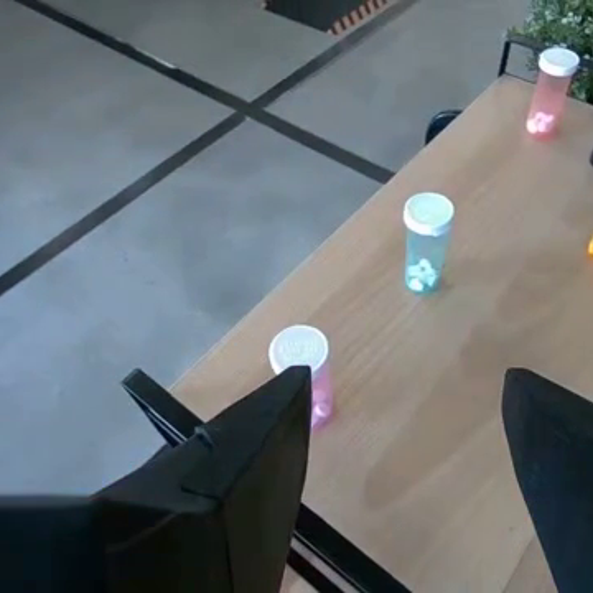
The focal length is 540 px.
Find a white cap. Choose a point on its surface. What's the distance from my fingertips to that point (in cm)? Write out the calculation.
Where the fingertips would meet: at (418, 394), depth ≈ 11.0 cm
White cap: at (429, 206), depth ≈ 28.9 cm
Ahead = object depth - fingertip depth = 28.9 - 11.0 = 17.9 cm
Right of the fingertips ≈ 2.2 cm
Down from the fingertips ≈ -7.0 cm
Straight-line distance = √(ahead² + right² + down²) = √(17.9² + 2.2² + (-7.0)²) = 19.3 cm
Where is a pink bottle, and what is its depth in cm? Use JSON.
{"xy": [557, 60], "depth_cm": 37.6}
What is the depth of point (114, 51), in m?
2.366
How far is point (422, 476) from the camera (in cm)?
26.3
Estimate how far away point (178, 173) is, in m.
1.878
